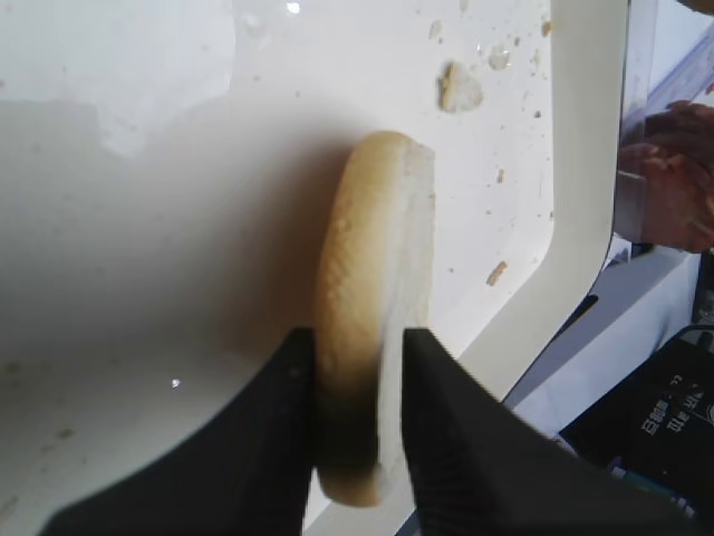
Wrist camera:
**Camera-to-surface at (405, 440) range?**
115 mm

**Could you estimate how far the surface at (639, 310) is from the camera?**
416 mm

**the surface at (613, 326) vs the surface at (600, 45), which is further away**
The surface at (613, 326)

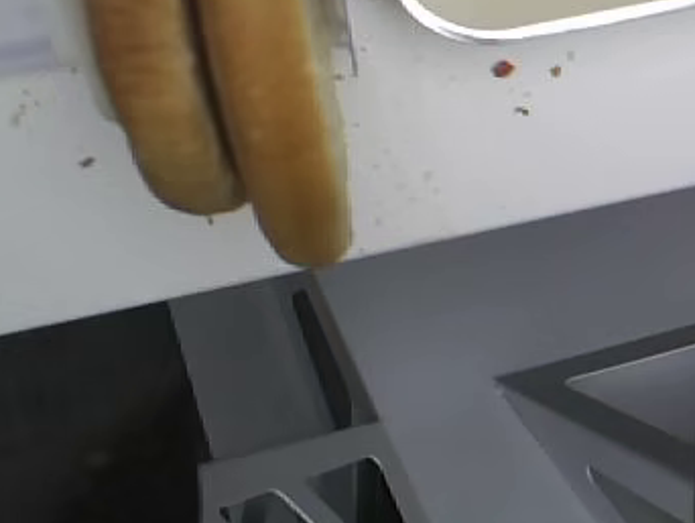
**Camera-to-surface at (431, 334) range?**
560 mm

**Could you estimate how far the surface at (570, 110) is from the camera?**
262 mm

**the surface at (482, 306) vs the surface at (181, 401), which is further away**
The surface at (482, 306)

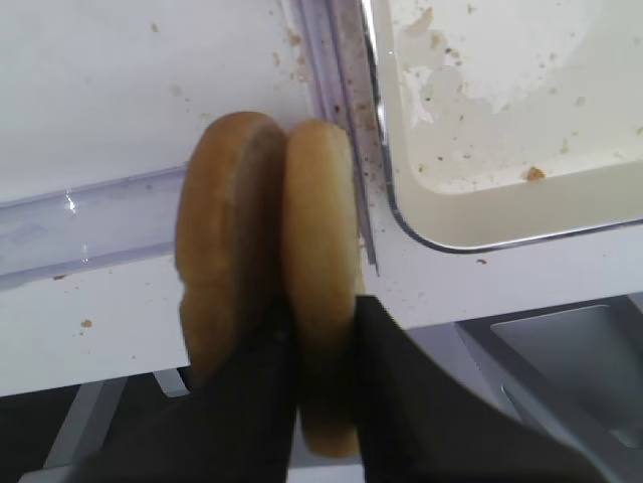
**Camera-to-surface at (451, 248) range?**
173 mm

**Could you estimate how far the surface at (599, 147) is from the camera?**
181 mm

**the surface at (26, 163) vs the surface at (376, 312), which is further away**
The surface at (26, 163)

